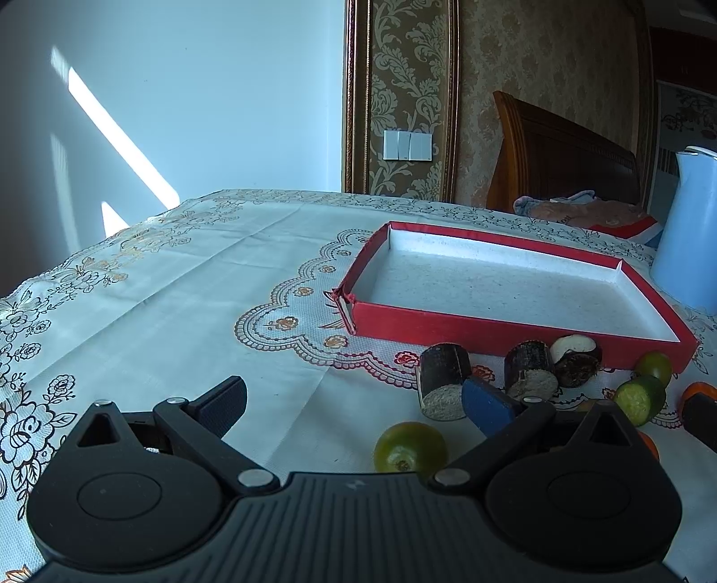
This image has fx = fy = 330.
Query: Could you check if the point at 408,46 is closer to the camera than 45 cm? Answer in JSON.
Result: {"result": false}
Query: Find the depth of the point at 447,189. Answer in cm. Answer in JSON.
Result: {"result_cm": 108.6}
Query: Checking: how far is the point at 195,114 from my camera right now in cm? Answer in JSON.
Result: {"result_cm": 71.5}
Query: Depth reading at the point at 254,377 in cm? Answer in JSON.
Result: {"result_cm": 20.7}
